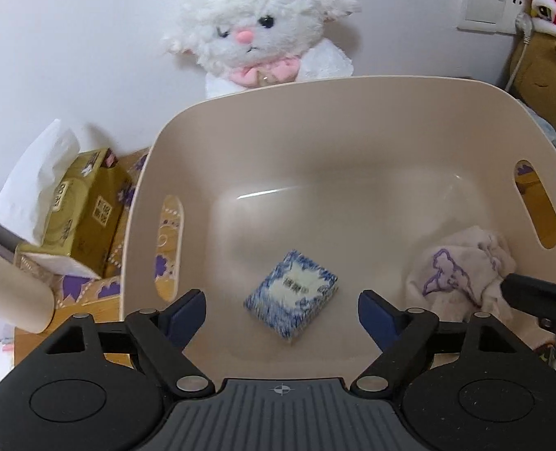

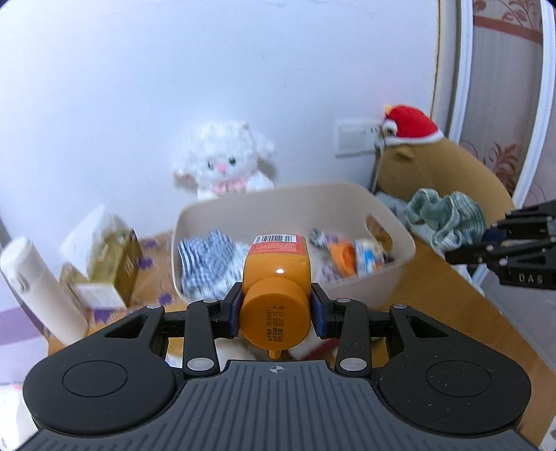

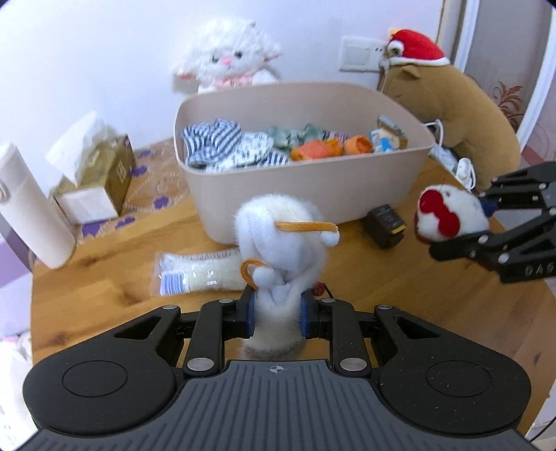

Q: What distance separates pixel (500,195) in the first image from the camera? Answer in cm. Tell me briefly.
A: It's about 23.1 centimetres away.
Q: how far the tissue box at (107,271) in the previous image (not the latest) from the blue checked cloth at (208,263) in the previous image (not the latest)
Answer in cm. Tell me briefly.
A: My estimate is 18.9 centimetres.
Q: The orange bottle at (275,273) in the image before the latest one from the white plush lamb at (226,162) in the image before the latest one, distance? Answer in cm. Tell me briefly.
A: 30.1 centimetres
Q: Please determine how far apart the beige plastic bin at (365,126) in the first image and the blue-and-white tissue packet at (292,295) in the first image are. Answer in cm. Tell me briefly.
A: Roughly 15.4 centimetres in a straight line.
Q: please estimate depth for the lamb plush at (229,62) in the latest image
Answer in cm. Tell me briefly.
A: 31.7 centimetres from the camera.
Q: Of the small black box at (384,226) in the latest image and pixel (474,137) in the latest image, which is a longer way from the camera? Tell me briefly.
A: Pixel (474,137) in the latest image.
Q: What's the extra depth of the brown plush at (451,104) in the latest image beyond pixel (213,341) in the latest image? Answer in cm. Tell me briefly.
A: Just about 37.5 centimetres.
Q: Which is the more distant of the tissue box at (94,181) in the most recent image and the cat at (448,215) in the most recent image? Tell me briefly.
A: the tissue box
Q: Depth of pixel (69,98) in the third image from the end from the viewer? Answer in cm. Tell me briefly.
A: Maybe 28.0 centimetres.
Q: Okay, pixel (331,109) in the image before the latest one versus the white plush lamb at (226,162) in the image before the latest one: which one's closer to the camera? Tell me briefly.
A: The white plush lamb at (226,162) in the image before the latest one sits closer.
